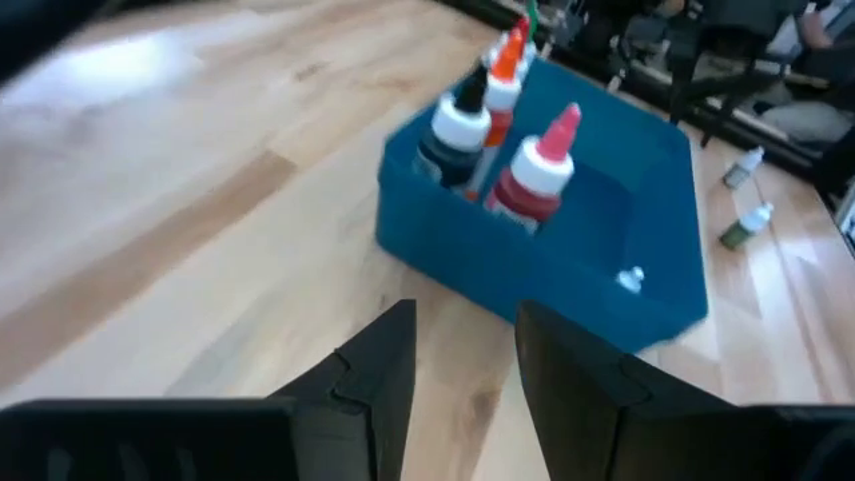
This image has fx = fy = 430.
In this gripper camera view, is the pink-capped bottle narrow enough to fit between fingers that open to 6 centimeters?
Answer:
Yes
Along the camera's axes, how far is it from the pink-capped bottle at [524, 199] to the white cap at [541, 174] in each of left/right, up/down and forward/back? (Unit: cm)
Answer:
Right by 0.7 centimeters, up by 1.1 centimeters, back by 0.8 centimeters
